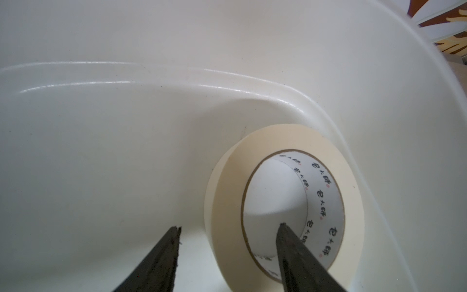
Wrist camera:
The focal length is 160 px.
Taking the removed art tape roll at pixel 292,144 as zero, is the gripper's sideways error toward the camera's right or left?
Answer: left
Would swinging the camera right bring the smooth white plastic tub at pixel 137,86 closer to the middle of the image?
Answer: no
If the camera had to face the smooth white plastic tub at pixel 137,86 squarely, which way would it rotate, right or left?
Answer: left
